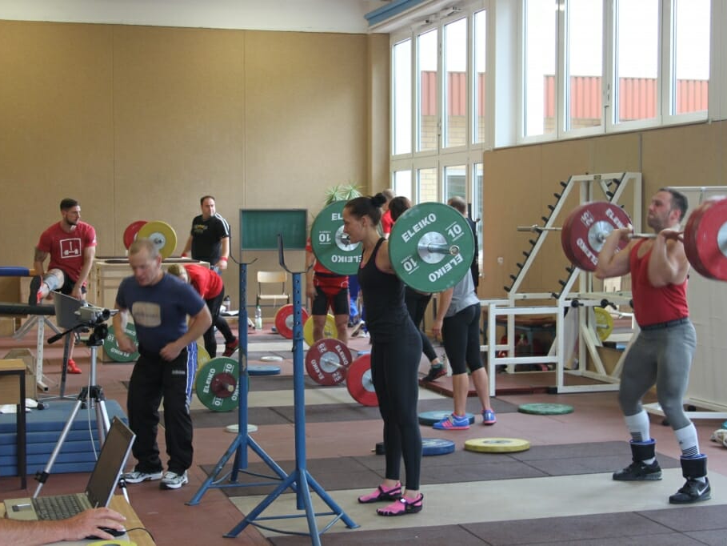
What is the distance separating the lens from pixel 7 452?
15.9 feet

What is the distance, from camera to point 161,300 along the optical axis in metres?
4.61

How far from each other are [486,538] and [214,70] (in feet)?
32.3

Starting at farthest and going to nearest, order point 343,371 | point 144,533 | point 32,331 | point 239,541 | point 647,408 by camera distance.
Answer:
point 32,331, point 343,371, point 647,408, point 239,541, point 144,533

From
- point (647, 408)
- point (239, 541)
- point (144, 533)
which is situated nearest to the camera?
point (144, 533)

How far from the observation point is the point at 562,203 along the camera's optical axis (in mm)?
8050

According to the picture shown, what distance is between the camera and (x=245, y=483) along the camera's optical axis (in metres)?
4.78

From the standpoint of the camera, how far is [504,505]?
172 inches

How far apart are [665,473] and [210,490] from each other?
2263 millimetres

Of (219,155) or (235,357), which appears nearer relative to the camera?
(235,357)

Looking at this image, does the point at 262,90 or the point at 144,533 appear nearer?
the point at 144,533

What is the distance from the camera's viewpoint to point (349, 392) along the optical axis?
22.5 feet

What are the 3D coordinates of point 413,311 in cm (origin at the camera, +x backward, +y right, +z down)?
(-619, 31, 25)

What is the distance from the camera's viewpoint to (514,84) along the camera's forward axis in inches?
386

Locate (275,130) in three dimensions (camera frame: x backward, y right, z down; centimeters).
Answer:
(-1298, -117, -189)

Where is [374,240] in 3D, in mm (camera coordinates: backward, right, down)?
(-4168, 48, -138)

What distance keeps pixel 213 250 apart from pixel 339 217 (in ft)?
18.4

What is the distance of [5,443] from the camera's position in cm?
483

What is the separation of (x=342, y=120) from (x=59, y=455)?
349 inches

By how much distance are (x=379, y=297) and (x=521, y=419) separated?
2.57 m

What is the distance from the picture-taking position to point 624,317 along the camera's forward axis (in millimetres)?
8269

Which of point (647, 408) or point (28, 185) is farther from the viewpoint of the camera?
point (28, 185)

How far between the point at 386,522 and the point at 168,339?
1352 millimetres
